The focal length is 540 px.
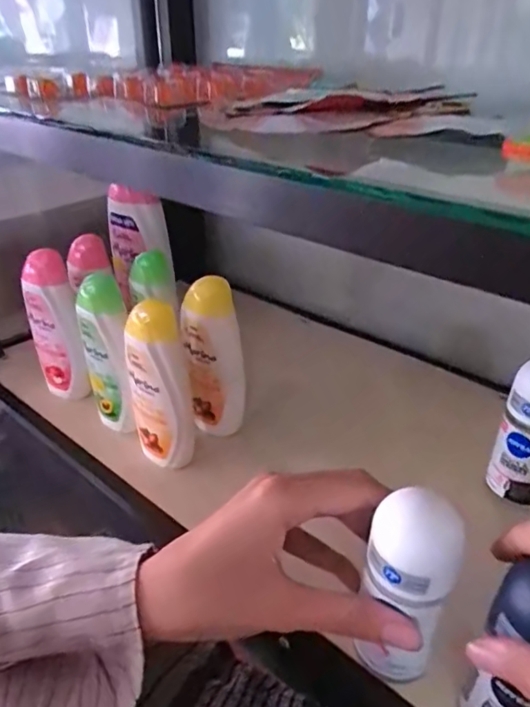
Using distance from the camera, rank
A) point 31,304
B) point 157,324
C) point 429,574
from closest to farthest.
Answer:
point 429,574
point 157,324
point 31,304

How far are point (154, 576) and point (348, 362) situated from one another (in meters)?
0.290

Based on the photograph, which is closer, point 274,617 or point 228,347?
point 274,617

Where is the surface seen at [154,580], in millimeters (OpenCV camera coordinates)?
(-49, 100, 237)

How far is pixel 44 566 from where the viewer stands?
261 millimetres

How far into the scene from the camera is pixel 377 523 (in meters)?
0.232

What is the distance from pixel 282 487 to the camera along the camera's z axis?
24.6cm

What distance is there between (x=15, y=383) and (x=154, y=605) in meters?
0.320

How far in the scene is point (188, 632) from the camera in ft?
0.761

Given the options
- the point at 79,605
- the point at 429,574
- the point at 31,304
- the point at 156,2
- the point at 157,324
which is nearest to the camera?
the point at 429,574

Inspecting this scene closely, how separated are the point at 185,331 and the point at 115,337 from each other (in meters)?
0.047

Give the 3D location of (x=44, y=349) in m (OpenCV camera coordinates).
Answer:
(-0.178, -0.003, 0.432)

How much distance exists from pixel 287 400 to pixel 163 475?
125mm

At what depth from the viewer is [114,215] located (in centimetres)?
45.5

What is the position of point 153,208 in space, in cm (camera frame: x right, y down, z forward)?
(-9.4, -12.1, 45.0)

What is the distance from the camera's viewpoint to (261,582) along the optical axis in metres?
0.236

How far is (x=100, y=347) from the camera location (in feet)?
1.223

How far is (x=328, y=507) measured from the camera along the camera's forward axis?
0.248 metres

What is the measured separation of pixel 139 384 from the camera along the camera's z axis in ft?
1.142

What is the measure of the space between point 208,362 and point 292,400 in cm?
12.1

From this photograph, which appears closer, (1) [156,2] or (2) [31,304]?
(2) [31,304]

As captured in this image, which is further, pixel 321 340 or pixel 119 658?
pixel 321 340
